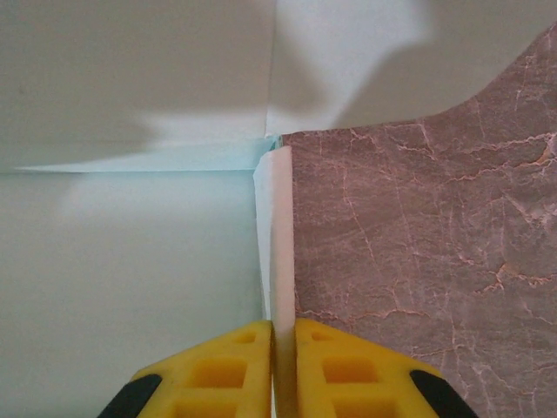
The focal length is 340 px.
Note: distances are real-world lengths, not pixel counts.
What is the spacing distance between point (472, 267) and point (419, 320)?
3.0cm

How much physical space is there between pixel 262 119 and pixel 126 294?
0.080 meters

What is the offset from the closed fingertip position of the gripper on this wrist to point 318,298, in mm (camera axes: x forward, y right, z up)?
(33, 13, 1)

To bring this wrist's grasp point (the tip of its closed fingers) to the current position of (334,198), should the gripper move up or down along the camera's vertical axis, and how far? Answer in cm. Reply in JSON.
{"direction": "up", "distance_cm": 3.8}

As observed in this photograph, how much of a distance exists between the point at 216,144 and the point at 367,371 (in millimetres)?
86

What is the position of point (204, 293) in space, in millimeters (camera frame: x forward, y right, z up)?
(122, -28, -31)

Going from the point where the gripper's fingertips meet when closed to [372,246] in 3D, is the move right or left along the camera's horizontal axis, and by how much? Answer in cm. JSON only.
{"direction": "right", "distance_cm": 3.4}

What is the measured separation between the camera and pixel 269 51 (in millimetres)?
127

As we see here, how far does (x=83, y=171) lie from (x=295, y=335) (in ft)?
0.307

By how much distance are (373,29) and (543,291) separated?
124 mm

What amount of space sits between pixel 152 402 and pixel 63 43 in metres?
0.127

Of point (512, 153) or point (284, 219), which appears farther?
point (512, 153)

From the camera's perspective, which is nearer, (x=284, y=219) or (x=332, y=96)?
(x=284, y=219)

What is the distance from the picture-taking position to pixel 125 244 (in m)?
0.121

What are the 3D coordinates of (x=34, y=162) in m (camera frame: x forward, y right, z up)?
(0.117, -0.086, 0.015)

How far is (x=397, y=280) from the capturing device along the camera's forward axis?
12.9 cm

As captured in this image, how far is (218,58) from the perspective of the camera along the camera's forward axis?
0.413ft

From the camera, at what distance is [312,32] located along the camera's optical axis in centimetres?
12.9

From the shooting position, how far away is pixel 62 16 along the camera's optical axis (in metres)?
0.122

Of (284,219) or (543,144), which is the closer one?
(284,219)

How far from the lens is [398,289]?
0.129 metres

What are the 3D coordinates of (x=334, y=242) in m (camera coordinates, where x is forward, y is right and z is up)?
(0.128, 0.020, -0.014)

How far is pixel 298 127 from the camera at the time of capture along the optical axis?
0.127 m

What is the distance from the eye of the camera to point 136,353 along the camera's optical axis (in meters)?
0.120

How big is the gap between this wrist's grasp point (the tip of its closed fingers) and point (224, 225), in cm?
4.6
